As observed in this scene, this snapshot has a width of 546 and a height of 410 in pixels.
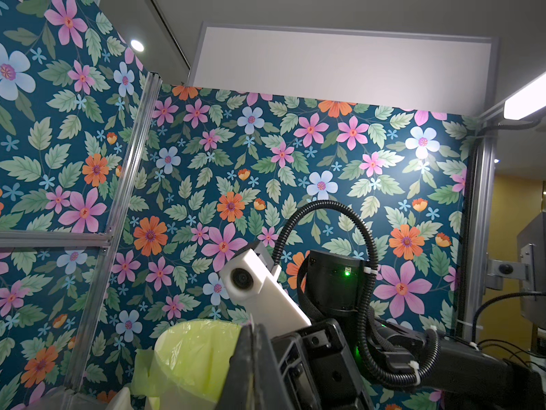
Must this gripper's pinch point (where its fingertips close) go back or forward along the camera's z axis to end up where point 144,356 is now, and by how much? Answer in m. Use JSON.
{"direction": "forward", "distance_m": 0.278}

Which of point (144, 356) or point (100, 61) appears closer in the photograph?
point (144, 356)

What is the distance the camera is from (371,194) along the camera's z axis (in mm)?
700

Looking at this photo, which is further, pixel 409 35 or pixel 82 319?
pixel 409 35

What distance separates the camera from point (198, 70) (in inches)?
35.64

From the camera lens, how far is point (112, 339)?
2.206 ft

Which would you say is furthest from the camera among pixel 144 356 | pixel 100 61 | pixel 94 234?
pixel 94 234

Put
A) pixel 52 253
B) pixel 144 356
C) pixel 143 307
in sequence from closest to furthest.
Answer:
pixel 144 356 → pixel 52 253 → pixel 143 307

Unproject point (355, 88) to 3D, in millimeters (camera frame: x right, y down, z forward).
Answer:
(278, -371, 808)

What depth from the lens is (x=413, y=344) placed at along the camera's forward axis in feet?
0.894

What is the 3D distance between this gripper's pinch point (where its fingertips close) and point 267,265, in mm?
121

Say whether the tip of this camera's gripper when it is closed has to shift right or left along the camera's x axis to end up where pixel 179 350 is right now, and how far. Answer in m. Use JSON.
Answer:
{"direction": "left", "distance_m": 0.176}

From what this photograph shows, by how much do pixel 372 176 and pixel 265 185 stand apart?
0.320 m

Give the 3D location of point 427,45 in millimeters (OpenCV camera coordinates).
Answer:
(512, -498, 811)

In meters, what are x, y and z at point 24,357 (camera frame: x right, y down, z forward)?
(-0.596, 0.343, 0.500)

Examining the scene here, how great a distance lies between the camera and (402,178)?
2.303ft

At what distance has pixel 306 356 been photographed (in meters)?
0.189

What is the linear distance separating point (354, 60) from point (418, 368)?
87.2cm

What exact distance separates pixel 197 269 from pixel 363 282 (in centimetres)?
56.1

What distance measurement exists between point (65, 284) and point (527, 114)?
1.206 metres

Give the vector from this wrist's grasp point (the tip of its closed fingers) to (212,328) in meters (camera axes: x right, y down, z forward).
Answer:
(-0.131, 0.211, 0.413)

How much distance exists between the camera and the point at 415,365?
0.249 metres

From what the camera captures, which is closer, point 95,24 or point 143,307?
point 95,24

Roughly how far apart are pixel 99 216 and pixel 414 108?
1.037 meters

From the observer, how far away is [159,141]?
773 millimetres

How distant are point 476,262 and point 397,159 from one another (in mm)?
318

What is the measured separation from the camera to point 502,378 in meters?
0.305
